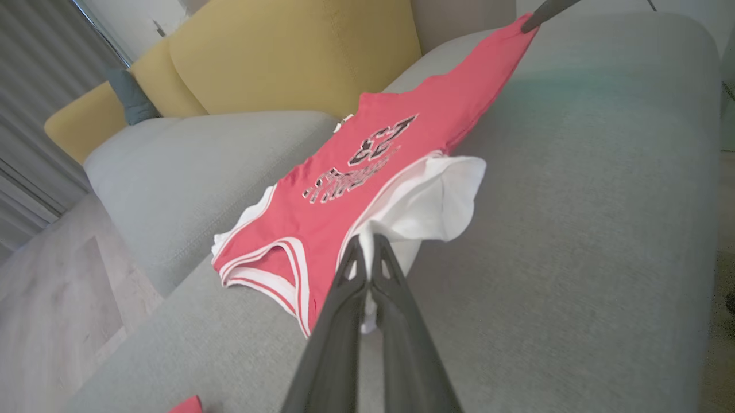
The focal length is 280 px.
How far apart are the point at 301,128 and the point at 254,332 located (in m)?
0.546

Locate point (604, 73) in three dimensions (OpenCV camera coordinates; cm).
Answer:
(31.0, -19.1, 35.2)

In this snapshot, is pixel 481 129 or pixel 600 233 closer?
pixel 600 233

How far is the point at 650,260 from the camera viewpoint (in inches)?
7.94

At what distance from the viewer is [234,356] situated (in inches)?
9.96

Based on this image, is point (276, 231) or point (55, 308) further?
point (55, 308)

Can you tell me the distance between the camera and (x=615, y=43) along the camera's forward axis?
38.8 cm

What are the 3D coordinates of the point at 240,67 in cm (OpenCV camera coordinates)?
(-42.0, -50.2, 91.8)

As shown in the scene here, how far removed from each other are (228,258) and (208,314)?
6.6cm

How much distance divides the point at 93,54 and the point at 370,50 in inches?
133.87

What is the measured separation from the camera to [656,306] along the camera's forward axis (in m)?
0.184

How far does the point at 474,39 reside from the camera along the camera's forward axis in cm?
60.2

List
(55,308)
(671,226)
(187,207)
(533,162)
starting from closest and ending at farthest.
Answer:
(671,226)
(533,162)
(187,207)
(55,308)

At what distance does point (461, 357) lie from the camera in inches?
7.62

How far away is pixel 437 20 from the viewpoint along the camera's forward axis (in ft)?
2.492

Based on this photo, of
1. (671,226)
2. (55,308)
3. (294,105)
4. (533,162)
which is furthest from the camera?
(55,308)

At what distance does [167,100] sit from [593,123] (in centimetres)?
202.4

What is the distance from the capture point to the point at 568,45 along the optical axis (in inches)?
16.85

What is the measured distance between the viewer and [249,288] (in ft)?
1.012

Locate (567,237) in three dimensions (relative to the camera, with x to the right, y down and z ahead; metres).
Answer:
(0.163, 0.015, 0.225)

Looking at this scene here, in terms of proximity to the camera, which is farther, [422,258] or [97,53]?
[97,53]

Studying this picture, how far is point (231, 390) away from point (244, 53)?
0.937 metres

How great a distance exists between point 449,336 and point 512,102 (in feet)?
1.038
